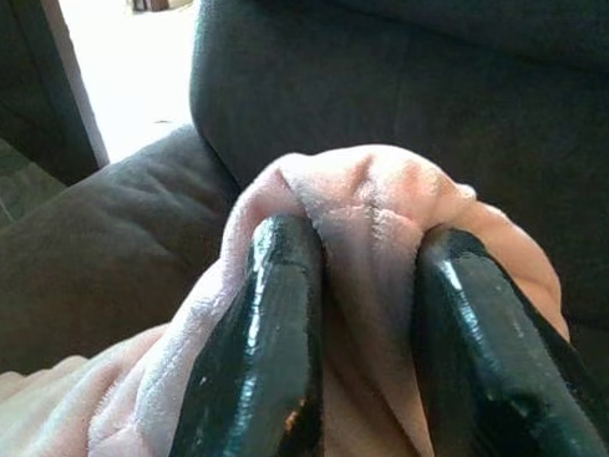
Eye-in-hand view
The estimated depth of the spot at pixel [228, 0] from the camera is 500 mm.
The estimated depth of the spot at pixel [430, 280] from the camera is 76 mm.
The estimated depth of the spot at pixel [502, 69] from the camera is 382 mm.
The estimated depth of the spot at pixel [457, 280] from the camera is 71 mm.
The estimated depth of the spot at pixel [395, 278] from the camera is 84 mm.
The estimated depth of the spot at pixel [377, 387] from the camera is 91 mm.
